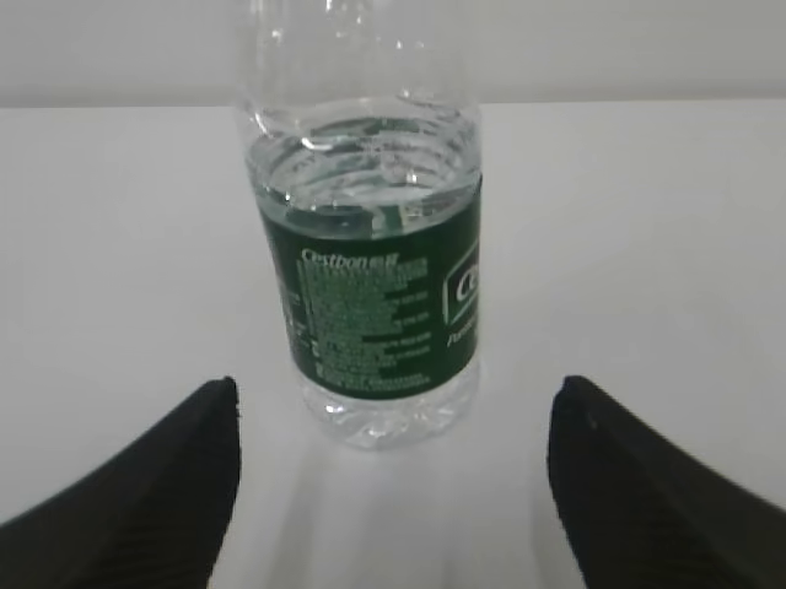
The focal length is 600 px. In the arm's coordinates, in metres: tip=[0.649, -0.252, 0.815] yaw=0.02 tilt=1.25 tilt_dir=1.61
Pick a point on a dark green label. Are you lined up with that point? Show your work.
Dark green label: at (381, 312)
Going straight down, the gripper lands at: (397, 537)
Offset right in the picture ≈ -0.002 m
Offset up in the picture ≈ 0.032 m
Picture right, in the arm's axes = (cos(yaw), sin(yaw)) = (cos(0.02), sin(0.02)) = (1.000, 0.020)
Picture up, in the arm's axes = (-sin(yaw), cos(yaw)) = (-0.020, 1.000)
Move = offset right × picture right + offset up × picture up = -0.002 × (1.000, 0.020) + 0.032 × (-0.020, 1.000) = (-0.003, 0.032) m
New position = tip + move = (0.649, -0.252) + (-0.003, 0.032) = (0.646, -0.220) m
Distance to move = √((-0.003)² + 0.032²) = 0.032 m
Lined up (within 0.02 m)? 0.032 ≥ 0.02, so no
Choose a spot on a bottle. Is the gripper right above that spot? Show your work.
Bottle: at (394, 254)
Going straight down, the gripper lands at: (397, 537)
Offset right in the picture ≈ 0.002 m
Offset up in the picture ≈ 0.035 m
Picture right, in the arm's axes = (cos(yaw), sin(yaw)) = (cos(0.02), sin(0.02)) = (1.000, 0.020)
Picture up, in the arm's axes = (-sin(yaw), cos(yaw)) = (-0.020, 1.000)
Move = offset right × picture right + offset up × picture up = 0.002 × (1.000, 0.020) + 0.035 × (-0.020, 1.000) = (0.001, 0.035) m
New position = tip + move = (0.649, -0.252) + (0.001, 0.035) = (0.650, -0.217) m
Distance to move = √(0.001² + 0.035²) = 0.035 m
Lined up (within 0.02 m)? 0.035 ≥ 0.02, so no
